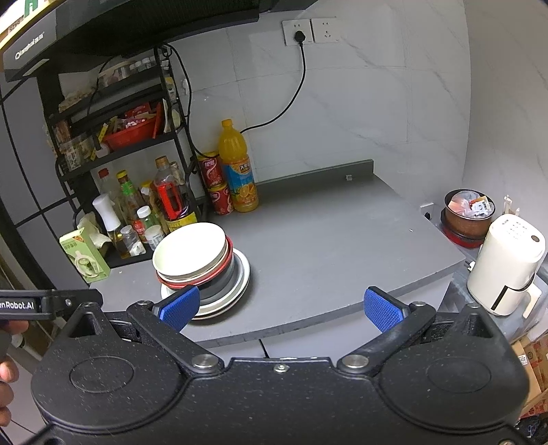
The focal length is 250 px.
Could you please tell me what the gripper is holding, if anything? The gripper is not holding anything.
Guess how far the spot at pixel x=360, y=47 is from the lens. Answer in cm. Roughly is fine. Seen from the camera, the spot at pixel x=360, y=47 lies at a depth of 63 centimetres.
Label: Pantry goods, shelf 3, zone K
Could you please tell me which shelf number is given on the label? Shelf 3
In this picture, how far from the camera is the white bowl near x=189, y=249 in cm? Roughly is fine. The z-distance from the camera to the white bowl near x=189, y=249 is 45 centimetres.
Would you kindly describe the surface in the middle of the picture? It is a smooth grey countertop against a pale tiled wall.
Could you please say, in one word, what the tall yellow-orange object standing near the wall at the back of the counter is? Bottle
